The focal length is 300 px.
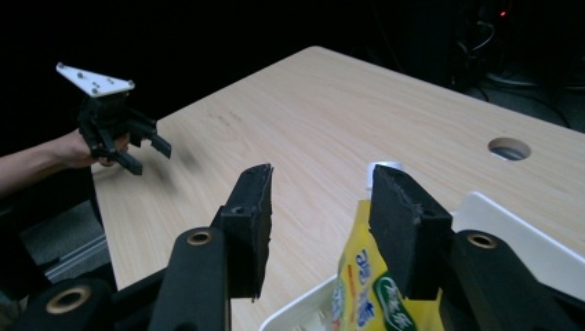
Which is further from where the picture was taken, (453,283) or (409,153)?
(409,153)

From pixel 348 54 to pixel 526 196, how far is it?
1310 mm

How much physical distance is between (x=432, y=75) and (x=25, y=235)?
2108mm

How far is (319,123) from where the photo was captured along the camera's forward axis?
0.533 meters

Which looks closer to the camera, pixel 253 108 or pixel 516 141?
pixel 516 141

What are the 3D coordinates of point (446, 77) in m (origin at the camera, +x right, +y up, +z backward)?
(0.749, 0.424, -1.449)

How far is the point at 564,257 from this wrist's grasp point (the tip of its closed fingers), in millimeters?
225

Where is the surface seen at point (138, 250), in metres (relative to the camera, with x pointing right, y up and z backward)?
(-0.209, -0.116, -0.407)

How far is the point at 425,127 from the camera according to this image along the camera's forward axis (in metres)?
0.470

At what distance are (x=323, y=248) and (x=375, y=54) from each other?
4.935 ft

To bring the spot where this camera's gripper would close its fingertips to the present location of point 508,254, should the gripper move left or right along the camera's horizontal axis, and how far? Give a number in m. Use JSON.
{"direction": "right", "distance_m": 0.036}

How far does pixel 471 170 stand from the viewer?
0.391 m

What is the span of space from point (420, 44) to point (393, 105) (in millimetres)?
1103

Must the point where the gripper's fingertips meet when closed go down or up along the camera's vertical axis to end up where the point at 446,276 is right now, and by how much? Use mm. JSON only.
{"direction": "down", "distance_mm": 19}

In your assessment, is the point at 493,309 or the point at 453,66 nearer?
the point at 493,309

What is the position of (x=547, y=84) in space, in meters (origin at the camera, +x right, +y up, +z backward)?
(1.322, 0.417, -1.543)

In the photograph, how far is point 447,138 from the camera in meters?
0.442

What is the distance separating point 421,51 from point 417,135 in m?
1.186

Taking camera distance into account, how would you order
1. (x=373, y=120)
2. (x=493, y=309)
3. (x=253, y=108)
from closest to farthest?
(x=493, y=309) → (x=373, y=120) → (x=253, y=108)

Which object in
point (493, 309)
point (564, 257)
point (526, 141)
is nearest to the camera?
point (493, 309)

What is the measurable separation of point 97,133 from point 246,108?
0.909 feet

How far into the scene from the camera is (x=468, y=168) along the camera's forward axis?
0.393m

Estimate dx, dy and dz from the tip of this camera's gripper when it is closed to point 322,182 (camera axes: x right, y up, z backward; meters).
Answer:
(0.034, -0.018, -0.316)

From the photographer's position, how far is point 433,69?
1.444 metres

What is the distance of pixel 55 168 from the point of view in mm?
509

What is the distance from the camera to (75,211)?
4.831 feet

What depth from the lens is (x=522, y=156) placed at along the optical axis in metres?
0.407
